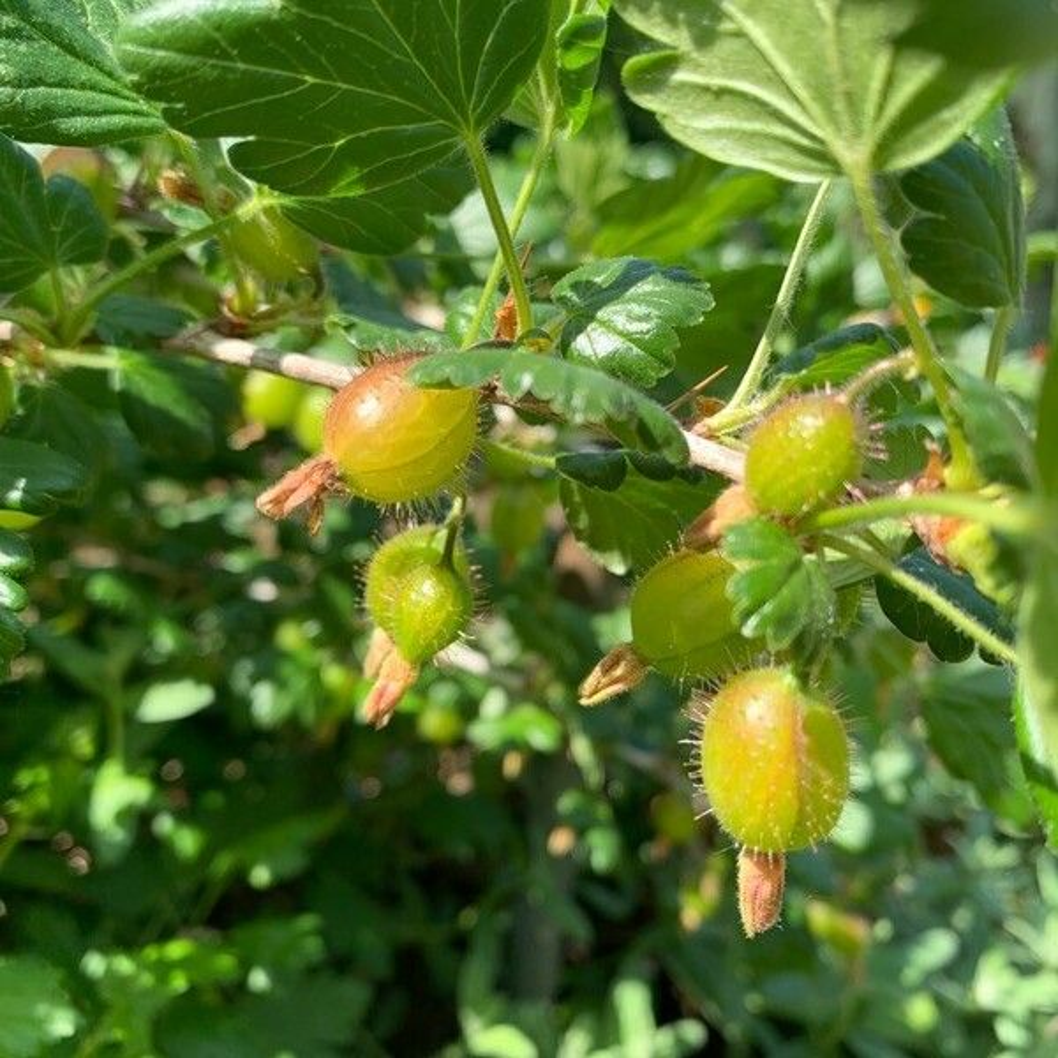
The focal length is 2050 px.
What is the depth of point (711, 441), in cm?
17.7
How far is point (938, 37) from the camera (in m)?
0.13
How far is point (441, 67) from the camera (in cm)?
17.7
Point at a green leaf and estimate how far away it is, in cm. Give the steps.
Pixel: (561, 392)
Endpoints: (427, 357), (681, 431)
Size in pixels = sqrt((681 - 427)**2 + (431 - 357)**2) = 265 px
Actual size ~ 2.1 cm
Depth = focal length * actual size / size in pixels = 2050 * 2.1 / 265 = 16.2 cm
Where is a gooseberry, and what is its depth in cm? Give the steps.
Pixel: (774, 760)
Endpoints: (755, 669), (790, 849)
Size in pixels = sqrt((790 - 755)**2 + (849 - 669)**2) = 183 px
Actual size ~ 1.5 cm
Depth = focal length * actual size / size in pixels = 2050 * 1.5 / 183 = 16.8 cm
